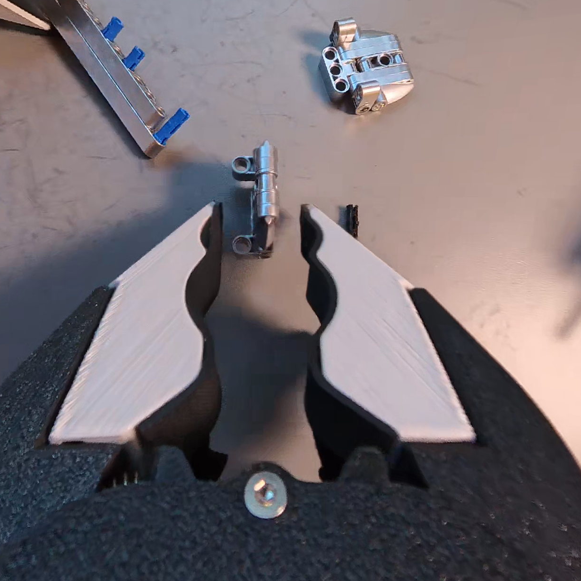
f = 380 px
(1) Which one is more in the foreground, pixel x=423, y=217 or pixel x=48, y=193? Answer in a sentence.
Solution: Of the two, pixel x=423, y=217 and pixel x=48, y=193, the one nearest the camera is pixel x=48, y=193.
(2) How much more remote from the camera is the tiny black pin at x=351, y=217 than pixel x=434, y=333? (Unit: inches) Answer in a sentence.
Solution: The front-to-back separation from pixel x=434, y=333 back to the tiny black pin at x=351, y=217 is 2.8 inches.
(3) What distance is pixel x=22, y=222 from the camera at? (Unit: inches) Answer in a sentence.
Solution: The distance from the camera to pixel x=22, y=222 comes out to 5.6 inches.
(4) How far does the camera sit from pixel x=300, y=13? (Unit: inches) Answer in a sentence.
Solution: From the viewpoint of this photo, pixel x=300, y=13 is 6.7 inches away.
(5) Given 10 inches, is pixel x=201, y=151 nearer the camera than that?
Solution: yes
(6) At what distance from the camera does pixel x=274, y=410 appear? (Unit: inches) Answer in a sentence.
Solution: The distance between the lens and pixel x=274, y=410 is 6.0 inches.
